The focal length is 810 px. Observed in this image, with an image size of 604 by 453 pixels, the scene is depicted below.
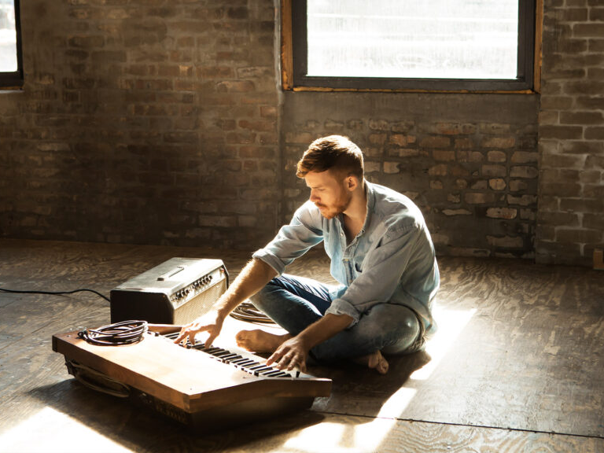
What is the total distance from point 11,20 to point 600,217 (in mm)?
4153

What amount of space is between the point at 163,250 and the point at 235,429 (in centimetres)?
304

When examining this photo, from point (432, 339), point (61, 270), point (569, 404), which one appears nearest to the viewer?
point (569, 404)

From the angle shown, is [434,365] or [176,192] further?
[176,192]

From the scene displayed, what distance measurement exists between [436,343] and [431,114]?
2062mm

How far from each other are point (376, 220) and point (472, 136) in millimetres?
2246

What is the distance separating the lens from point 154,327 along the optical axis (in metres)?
3.11

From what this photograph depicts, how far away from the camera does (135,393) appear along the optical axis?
2.74m

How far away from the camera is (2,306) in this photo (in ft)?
13.6

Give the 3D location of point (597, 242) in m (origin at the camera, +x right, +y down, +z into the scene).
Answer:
(1.79, 0.10, 4.87)

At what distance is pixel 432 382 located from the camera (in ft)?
9.94

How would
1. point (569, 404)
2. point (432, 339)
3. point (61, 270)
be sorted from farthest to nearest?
1. point (61, 270)
2. point (432, 339)
3. point (569, 404)

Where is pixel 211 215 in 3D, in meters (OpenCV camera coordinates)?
(-0.62, -0.07, 5.55)

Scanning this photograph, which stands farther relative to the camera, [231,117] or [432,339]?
[231,117]

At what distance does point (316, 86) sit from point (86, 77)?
5.18ft

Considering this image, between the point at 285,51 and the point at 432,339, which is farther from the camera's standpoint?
the point at 285,51

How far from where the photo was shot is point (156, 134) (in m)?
5.53

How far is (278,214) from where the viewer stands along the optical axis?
5.48 m

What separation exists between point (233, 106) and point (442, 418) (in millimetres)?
3168

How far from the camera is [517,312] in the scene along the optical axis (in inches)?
157

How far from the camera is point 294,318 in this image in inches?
127

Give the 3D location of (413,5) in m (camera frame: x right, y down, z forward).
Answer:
(0.70, -1.39, 5.08)

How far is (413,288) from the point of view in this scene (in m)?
3.15
